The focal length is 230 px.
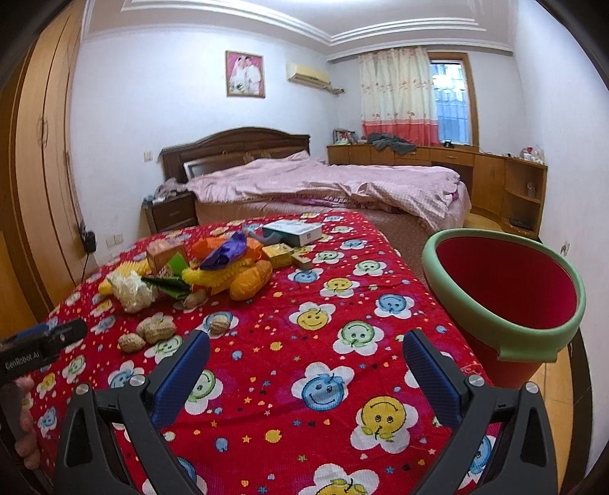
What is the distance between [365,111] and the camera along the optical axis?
10.125 feet

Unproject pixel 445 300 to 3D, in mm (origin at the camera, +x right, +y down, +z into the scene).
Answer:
(136, 35, 196)

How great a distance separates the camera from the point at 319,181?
1.15 m

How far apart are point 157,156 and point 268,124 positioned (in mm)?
1478

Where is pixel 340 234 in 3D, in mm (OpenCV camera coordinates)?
(56, -49, 373)

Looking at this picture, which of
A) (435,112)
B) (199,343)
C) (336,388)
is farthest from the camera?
(435,112)

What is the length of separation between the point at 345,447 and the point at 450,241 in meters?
0.31

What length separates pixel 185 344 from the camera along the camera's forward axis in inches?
3.53

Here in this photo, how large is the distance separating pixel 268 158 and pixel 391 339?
2819 millimetres

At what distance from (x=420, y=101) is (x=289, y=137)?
2.00 m

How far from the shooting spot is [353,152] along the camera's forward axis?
3269mm

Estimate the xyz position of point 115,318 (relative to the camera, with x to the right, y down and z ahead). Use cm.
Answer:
(-22.9, 6.5, 20.7)

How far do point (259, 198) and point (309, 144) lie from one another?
2376mm

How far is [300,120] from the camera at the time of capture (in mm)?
2949

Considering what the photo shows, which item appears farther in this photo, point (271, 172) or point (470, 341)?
point (271, 172)

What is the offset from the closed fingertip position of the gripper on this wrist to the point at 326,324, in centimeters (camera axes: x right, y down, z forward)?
(1.6, 1.3, 5.8)

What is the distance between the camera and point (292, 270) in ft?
0.92

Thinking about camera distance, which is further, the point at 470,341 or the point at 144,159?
the point at 144,159

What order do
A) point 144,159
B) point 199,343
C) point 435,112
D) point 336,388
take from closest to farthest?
point 199,343 → point 336,388 → point 144,159 → point 435,112

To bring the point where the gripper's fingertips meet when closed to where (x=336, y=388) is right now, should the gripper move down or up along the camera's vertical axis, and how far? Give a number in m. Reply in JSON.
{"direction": "down", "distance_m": 0.041}

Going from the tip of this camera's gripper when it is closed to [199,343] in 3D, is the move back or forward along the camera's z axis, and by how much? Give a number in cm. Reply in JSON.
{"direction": "back", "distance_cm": 3.3}

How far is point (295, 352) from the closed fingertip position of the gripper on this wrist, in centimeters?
4.4

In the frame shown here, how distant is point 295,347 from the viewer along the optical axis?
0.17 m

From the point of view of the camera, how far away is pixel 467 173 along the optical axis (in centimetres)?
230.5

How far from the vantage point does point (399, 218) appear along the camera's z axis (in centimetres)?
79.5

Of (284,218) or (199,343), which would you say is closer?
(199,343)

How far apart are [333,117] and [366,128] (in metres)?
0.66
